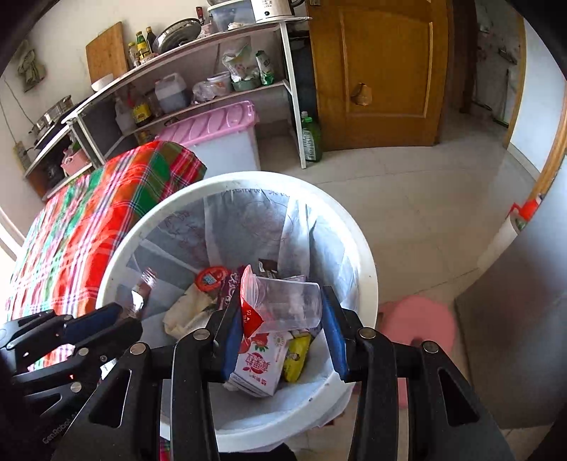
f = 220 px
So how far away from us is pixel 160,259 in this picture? Approximately 22.6 cm.
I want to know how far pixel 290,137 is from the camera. Approximately 124.2 cm.
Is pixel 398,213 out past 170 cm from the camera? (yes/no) No.
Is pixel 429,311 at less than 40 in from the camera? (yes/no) Yes.
